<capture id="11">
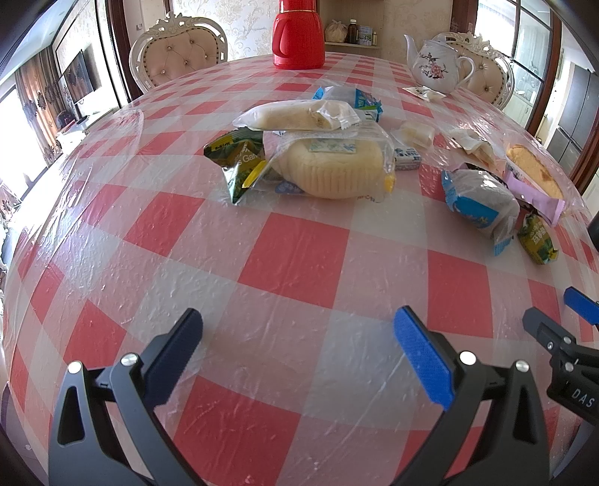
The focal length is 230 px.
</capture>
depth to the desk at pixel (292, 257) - 14 centimeters
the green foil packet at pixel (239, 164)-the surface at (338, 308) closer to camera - the surface at (338, 308)
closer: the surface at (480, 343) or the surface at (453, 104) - the surface at (480, 343)
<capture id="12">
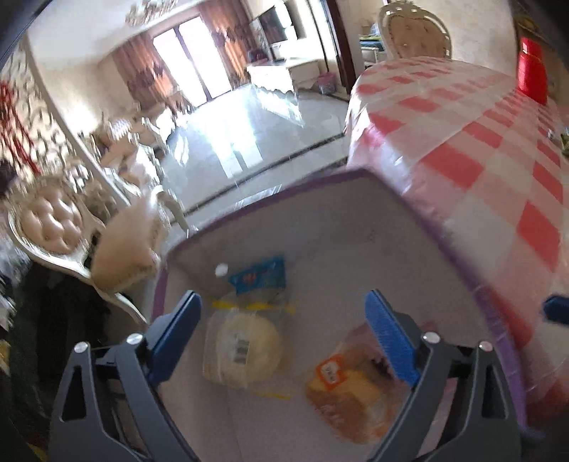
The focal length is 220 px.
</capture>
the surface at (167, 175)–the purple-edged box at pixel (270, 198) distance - 248 centimeters
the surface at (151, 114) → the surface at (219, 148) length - 271 centimeters
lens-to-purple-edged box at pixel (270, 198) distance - 22 centimeters
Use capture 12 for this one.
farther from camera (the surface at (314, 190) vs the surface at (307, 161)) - the surface at (307, 161)
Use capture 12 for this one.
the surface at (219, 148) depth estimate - 218 centimeters
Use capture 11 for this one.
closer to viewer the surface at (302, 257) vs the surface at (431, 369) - the surface at (431, 369)
